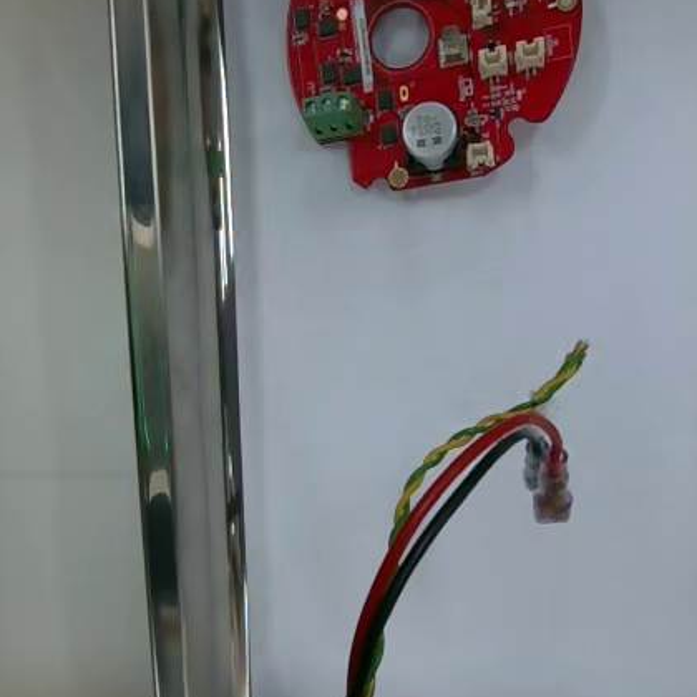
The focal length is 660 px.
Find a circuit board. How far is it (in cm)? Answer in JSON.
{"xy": [437, 37], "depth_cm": 19.9}
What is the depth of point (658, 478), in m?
0.224
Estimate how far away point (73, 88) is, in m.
0.219
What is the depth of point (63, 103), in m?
0.219
